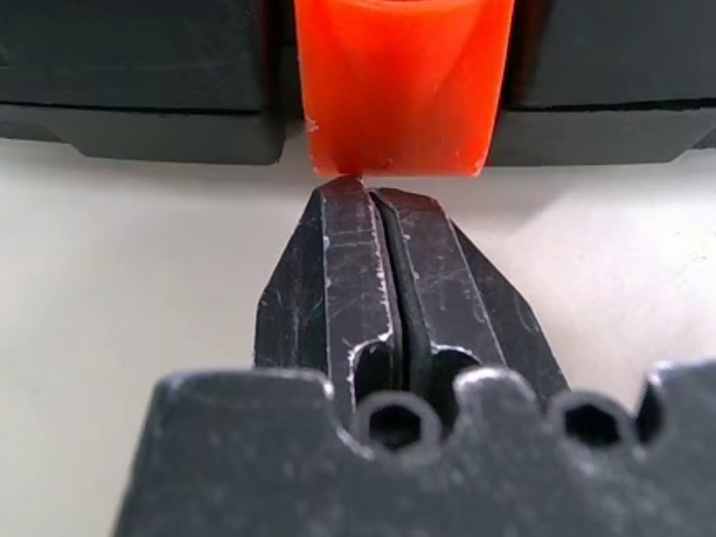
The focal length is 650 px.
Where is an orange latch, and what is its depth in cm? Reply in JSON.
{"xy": [406, 63], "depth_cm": 8.2}
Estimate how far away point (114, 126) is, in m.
0.109
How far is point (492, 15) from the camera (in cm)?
7.7
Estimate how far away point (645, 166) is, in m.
0.119
